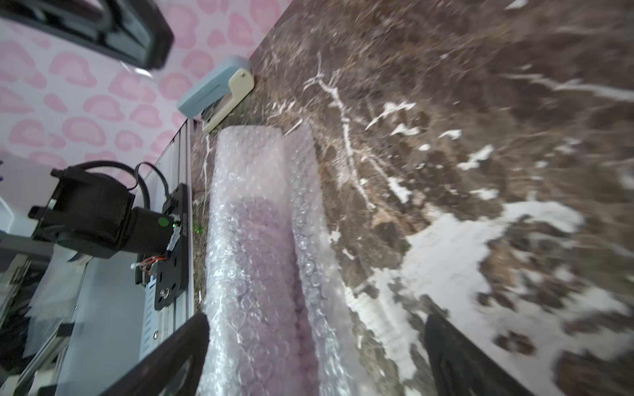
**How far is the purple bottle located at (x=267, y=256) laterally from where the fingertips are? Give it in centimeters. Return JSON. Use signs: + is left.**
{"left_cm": 3.7}

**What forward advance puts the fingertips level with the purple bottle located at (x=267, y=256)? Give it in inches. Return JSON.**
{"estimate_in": 2.8}

